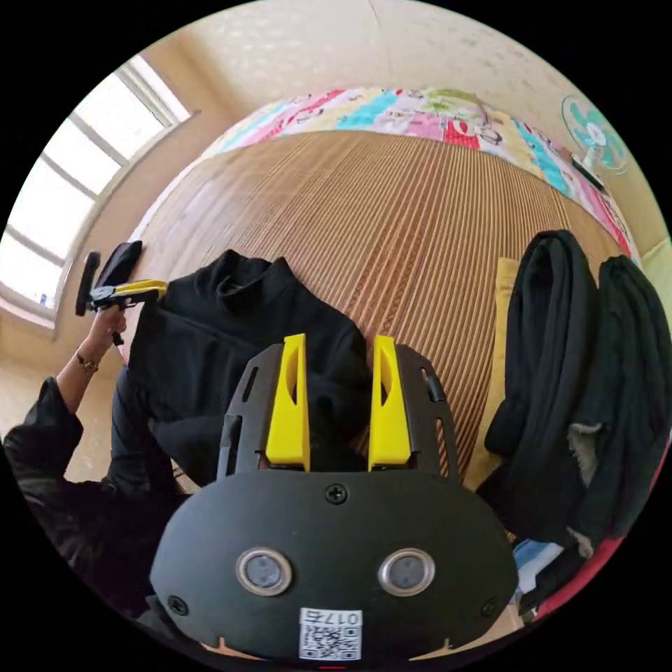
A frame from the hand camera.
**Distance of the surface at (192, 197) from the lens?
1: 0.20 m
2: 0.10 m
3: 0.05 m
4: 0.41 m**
4

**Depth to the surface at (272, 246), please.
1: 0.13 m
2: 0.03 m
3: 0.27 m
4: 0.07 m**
3

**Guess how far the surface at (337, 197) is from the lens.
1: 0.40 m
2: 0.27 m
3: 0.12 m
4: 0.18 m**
2

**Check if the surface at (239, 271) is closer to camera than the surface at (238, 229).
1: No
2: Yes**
2

